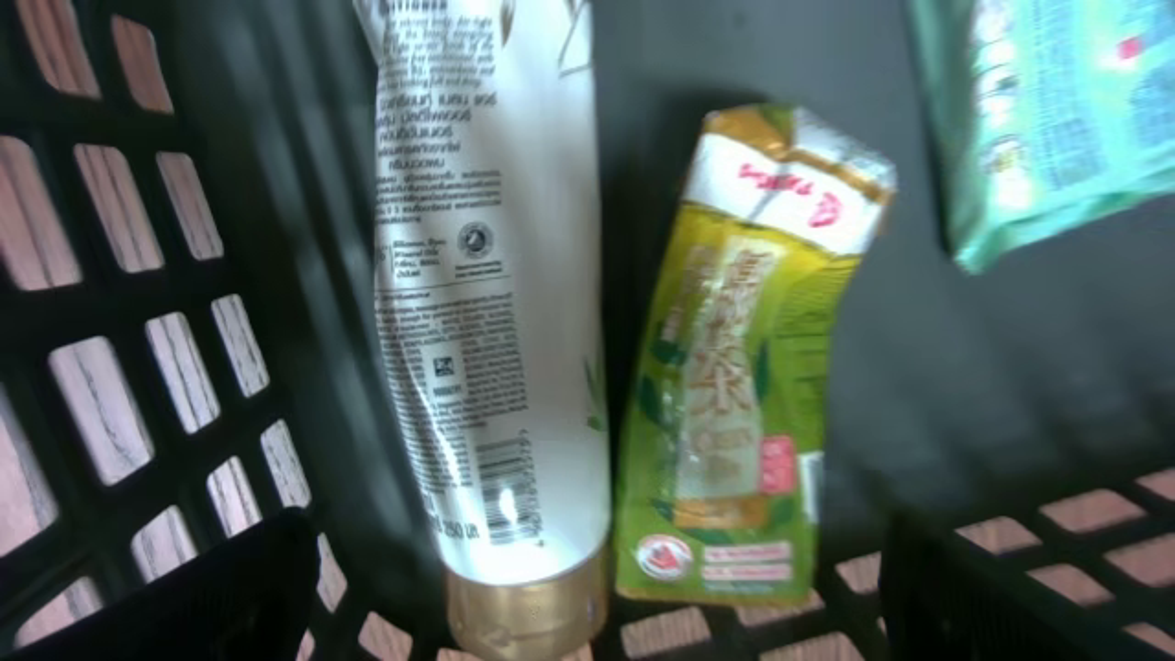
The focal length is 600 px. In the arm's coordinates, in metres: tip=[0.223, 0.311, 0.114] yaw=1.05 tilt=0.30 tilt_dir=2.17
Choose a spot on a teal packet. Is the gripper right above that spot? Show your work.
Teal packet: pixel (1047, 70)
Spot straight below the gripper: (547, 385)
Gap right in the picture ≈ 0.139 m
Gap up in the picture ≈ 0.094 m
Picture right, in the arm's axes = (cos(yaw), sin(yaw)) = (cos(1.05), sin(1.05)) = (0.498, 0.867)
Picture up, in the arm's axes = (-sin(yaw), cos(yaw)) = (-0.867, 0.498)
Move = gap right × picture right + gap up × picture up = 0.139 × (0.498, 0.867) + 0.094 × (-0.867, 0.498) = (-0.012, 0.167) m
Target = tip + move = (0.223, 0.311) + (-0.012, 0.167) = (0.211, 0.478) m
Distance to move = √((-0.012)² + 0.167²) = 0.167 m
Lined up (within 0.02 m)? 0.167 ≥ 0.02, so no
